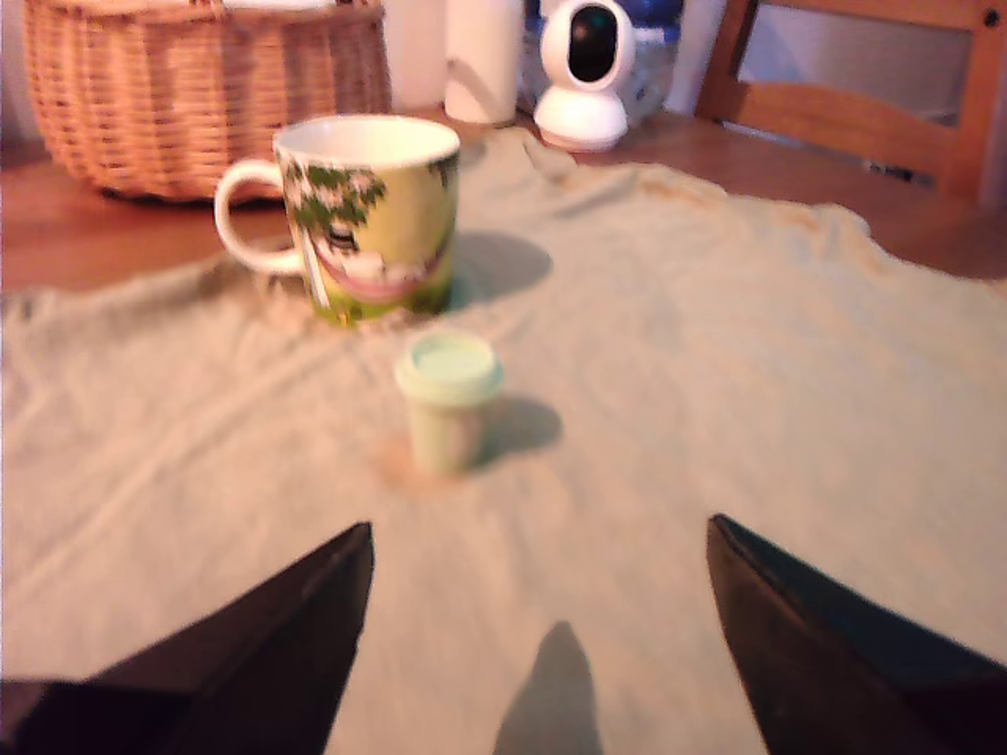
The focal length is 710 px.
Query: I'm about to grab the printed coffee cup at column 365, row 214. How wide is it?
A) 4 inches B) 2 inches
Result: A
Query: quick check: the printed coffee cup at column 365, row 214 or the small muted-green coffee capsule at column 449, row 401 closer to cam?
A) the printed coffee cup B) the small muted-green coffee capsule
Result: B
